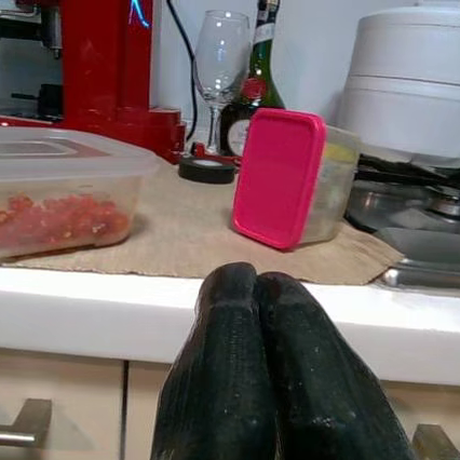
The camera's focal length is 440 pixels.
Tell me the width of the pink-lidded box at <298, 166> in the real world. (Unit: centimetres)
The pink-lidded box at <298, 166> is roughly 8.7 centimetres across.

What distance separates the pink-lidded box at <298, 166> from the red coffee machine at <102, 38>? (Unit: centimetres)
The vector from the pink-lidded box at <298, 166> to the red coffee machine at <102, 38> has a length of 34.6 centimetres.

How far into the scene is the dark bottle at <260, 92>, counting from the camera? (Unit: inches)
The camera is separated from the dark bottle at <260, 92> by 24.5 inches.

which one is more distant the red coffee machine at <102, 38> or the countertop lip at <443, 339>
Between the countertop lip at <443, 339> and the red coffee machine at <102, 38>, the one that lies farther from the camera is the red coffee machine.

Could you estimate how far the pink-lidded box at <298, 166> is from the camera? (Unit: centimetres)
The distance from the camera to the pink-lidded box at <298, 166> is 29.4 centimetres.

